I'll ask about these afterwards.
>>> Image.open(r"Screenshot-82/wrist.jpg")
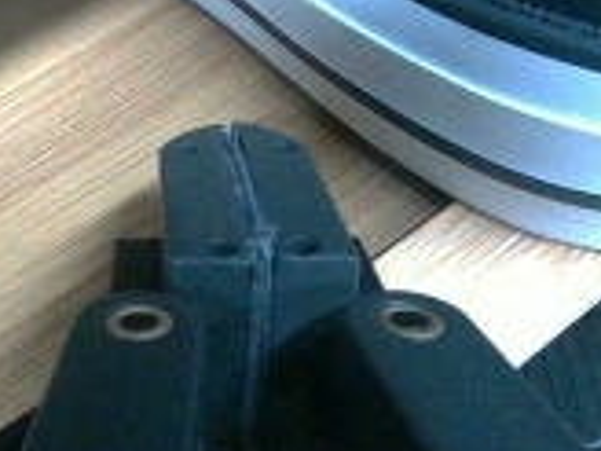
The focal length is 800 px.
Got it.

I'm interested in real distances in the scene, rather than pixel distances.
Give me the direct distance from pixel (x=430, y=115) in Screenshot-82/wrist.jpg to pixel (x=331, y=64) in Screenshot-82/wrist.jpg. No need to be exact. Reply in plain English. roughly 0.02 m
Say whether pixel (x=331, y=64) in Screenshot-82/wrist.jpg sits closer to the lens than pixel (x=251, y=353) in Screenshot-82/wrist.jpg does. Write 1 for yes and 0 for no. 0
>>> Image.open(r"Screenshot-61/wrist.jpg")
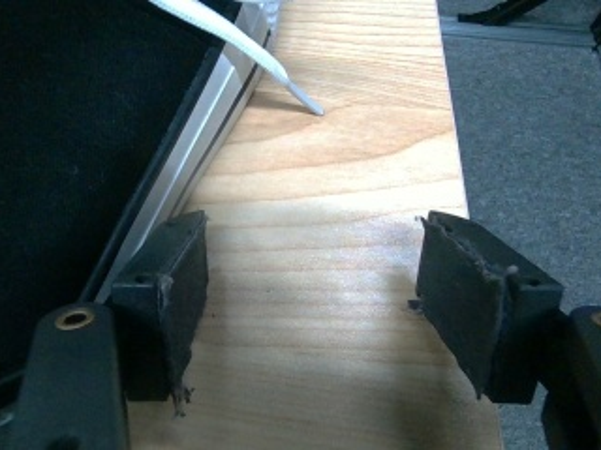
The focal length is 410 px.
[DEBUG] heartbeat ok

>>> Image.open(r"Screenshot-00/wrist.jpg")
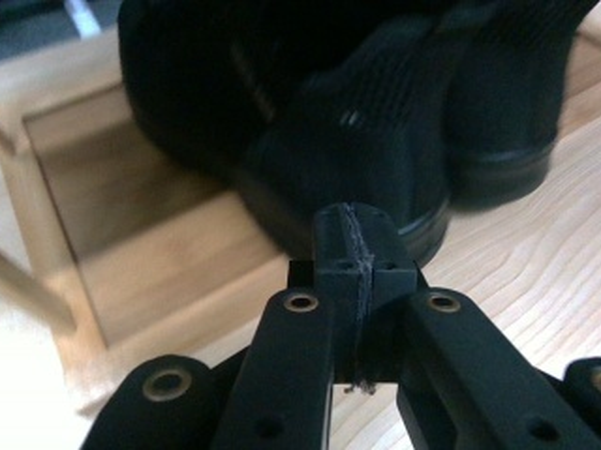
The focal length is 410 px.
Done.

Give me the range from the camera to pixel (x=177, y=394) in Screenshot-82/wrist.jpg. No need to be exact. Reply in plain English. I'd say 0.06 m.
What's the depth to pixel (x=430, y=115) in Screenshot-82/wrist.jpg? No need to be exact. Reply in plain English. I'd say 0.12 m.
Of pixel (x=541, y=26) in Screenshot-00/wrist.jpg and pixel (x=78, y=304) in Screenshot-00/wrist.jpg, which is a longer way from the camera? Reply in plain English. Pixel (x=78, y=304) in Screenshot-00/wrist.jpg is more distant.
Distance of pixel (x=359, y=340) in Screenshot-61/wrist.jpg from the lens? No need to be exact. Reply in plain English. Approximately 0.11 m.
